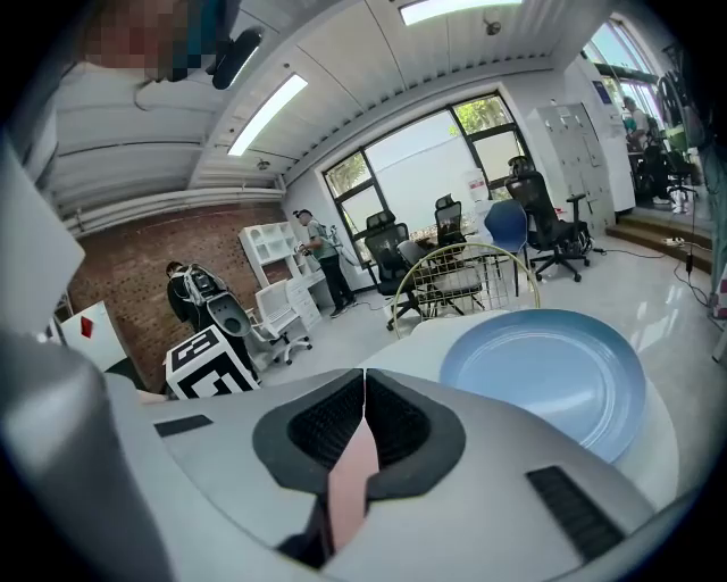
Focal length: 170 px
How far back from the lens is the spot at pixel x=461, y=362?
It's about 0.22 m away.

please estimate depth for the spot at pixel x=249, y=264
Maybe 2.47 m.

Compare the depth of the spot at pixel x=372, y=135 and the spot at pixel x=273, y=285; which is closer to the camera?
Closer: the spot at pixel x=273, y=285

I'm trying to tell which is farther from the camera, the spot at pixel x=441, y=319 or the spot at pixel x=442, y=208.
It's the spot at pixel x=442, y=208.

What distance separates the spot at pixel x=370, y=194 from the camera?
Close to 2.91 m.

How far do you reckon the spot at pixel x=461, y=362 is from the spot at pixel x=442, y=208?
Close to 2.50 m.

